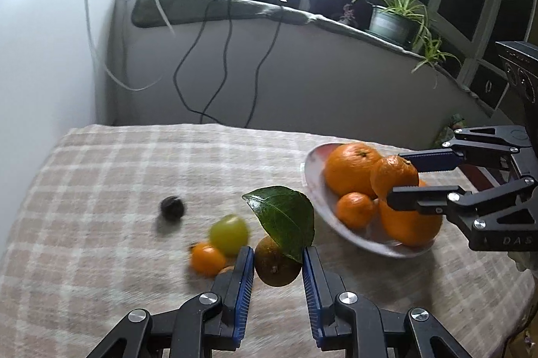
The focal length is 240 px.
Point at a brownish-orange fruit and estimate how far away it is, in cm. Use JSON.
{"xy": [276, 264], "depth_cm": 11.0}
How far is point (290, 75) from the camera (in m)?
0.56
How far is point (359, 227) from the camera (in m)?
0.22
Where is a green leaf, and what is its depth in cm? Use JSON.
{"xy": [284, 216], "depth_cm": 10.5}
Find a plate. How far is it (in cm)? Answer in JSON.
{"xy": [313, 166], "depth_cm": 26.2}
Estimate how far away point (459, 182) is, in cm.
41.5
